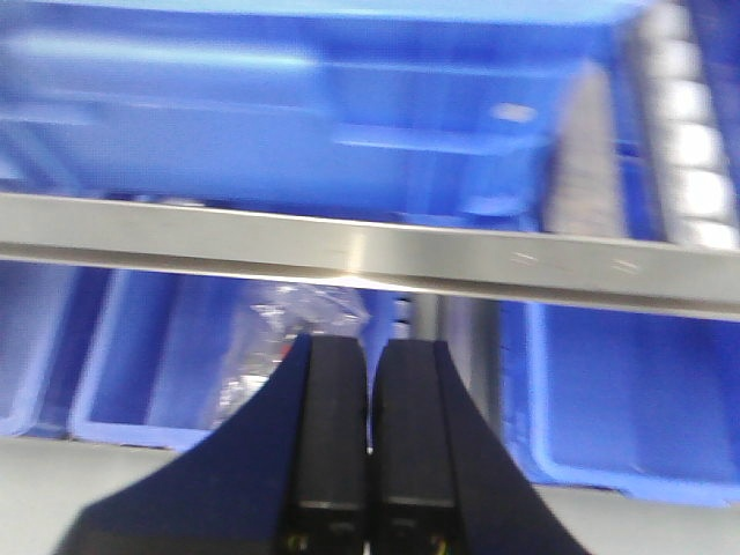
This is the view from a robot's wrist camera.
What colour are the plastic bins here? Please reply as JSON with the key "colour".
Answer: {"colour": "blue"}
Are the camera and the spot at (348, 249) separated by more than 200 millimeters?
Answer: yes
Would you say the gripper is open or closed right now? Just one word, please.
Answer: Closed
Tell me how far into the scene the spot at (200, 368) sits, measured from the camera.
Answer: about 841 millimeters
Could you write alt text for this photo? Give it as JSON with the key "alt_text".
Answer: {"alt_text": "A slightly blurry view past a robot's gripper fingers towards plastic bins and a horizontal metal bar, with a clear plastic bag in one bin."}
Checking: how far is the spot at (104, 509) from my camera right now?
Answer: about 67 millimeters
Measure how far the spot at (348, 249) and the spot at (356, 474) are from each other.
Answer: about 261 millimeters
